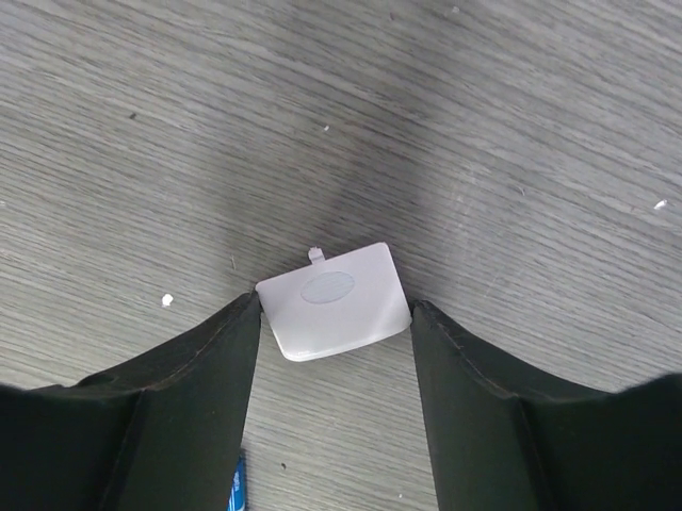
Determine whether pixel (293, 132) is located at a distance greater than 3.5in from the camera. Yes.
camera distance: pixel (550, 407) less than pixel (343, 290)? Yes.
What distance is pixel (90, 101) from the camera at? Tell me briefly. The distance between the lens and pixel (90, 101) is 5.0in.
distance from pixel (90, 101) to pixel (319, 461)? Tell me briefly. The real-world distance between pixel (90, 101) and pixel (319, 461) is approximately 6.3in.
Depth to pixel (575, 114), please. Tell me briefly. The z-distance from the camera to pixel (575, 114) is 5.0in.
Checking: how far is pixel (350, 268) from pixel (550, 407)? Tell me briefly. A straight line from pixel (350, 268) to pixel (550, 407) would be 3.7in long.
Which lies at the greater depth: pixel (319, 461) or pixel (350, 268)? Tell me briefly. In this photo, of pixel (319, 461) and pixel (350, 268), the more distant one is pixel (319, 461).
